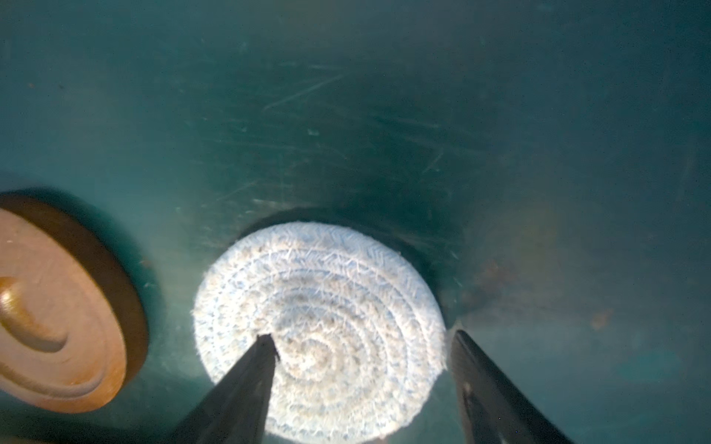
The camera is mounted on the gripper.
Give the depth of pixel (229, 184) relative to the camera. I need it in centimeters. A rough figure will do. 10 centimeters.
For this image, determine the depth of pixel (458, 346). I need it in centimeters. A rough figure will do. Roughly 9 centimeters.
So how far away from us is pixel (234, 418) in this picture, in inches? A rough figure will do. The depth is 3 inches.
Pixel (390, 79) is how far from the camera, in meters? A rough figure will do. Approximately 0.08 meters.
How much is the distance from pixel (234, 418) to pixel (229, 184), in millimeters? About 70 millimeters.
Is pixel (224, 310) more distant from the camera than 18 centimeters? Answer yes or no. no
